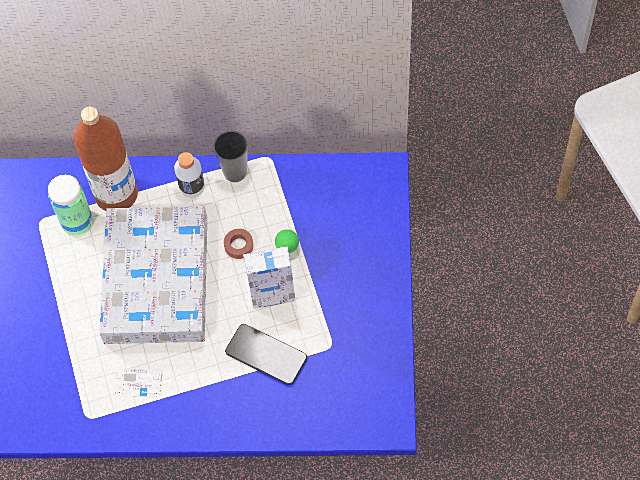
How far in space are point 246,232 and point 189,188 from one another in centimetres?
14.6

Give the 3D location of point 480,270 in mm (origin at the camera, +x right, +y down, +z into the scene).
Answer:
(411, 78, 3803)

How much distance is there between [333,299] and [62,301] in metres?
0.526

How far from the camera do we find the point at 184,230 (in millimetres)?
2883

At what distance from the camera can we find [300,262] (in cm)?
290.4

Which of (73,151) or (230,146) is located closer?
(230,146)

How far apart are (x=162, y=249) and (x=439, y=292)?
3.621ft

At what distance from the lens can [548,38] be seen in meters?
4.105

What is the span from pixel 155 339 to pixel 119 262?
0.167 metres

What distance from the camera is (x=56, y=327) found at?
9.390 ft

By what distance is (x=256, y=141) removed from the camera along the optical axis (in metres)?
3.458

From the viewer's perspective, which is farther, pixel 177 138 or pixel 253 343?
pixel 177 138

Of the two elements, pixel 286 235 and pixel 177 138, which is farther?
pixel 177 138

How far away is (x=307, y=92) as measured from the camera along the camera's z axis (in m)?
3.264

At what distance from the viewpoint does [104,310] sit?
9.231 ft

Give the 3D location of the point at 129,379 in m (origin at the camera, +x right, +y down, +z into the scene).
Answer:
(-0.360, 0.264, 2.808)

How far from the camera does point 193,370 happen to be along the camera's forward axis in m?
2.812
